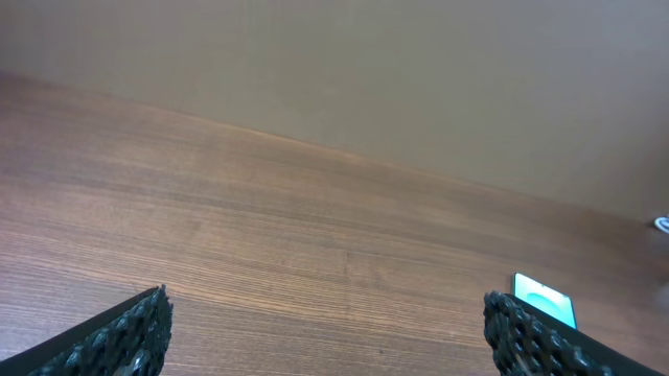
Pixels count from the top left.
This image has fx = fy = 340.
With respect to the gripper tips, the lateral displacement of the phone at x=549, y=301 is 10 inches right.
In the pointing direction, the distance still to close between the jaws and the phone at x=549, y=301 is 9 inches.
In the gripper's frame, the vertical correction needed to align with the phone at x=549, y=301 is 9 inches down.
